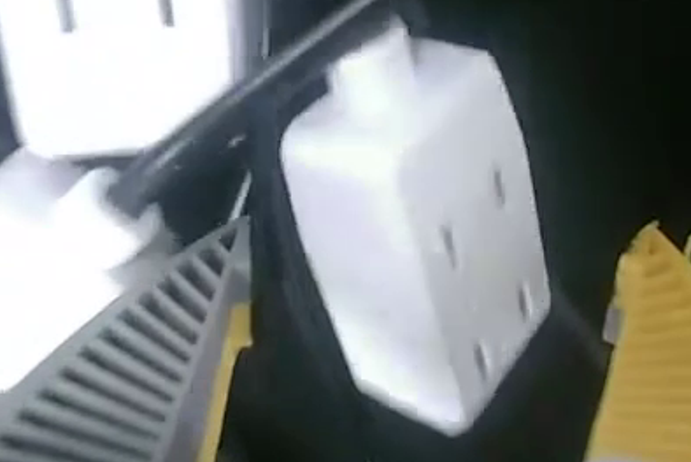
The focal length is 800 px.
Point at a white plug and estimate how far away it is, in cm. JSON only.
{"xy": [406, 166], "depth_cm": 10.0}
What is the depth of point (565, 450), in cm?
15.6
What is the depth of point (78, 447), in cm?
8.3
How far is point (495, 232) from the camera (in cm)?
11.4
